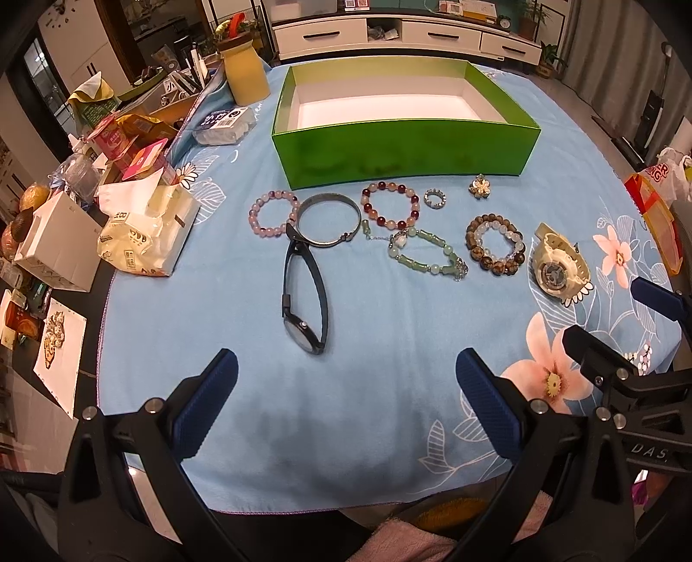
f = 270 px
[INFO] spatial distance the spot at (142, 288) to the empty green box seen at (407, 147): 31 cm
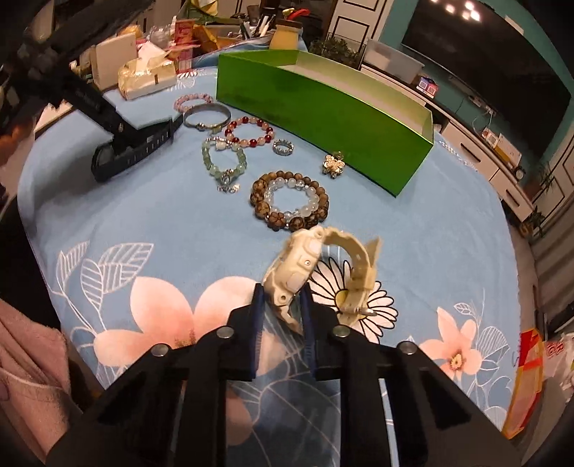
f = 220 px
[INFO] spatial distance the spot at (293, 409) to the cream watch seen at (298, 266): 8 cm
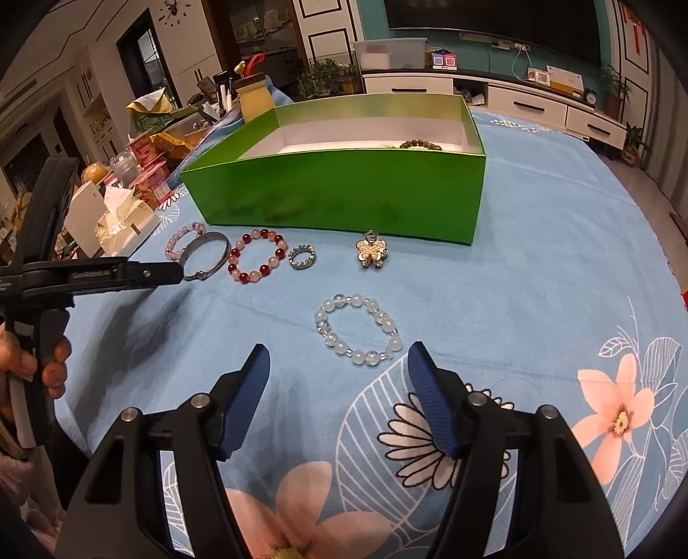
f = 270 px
[INFO] spatial distance the blue floral tablecloth seen at (537, 267) to the green box seen at (336, 189): 16 cm
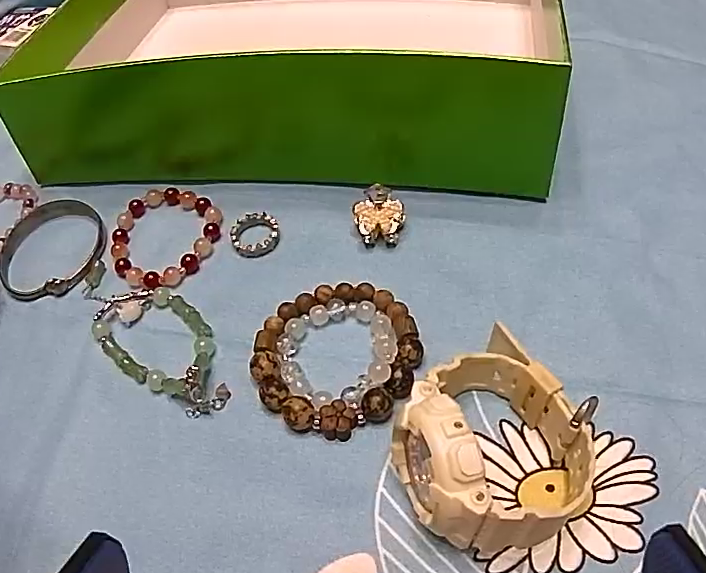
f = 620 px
[INFO] spatial distance the spot at (215, 129) to the empty green box seen at (297, 123): 4 cm
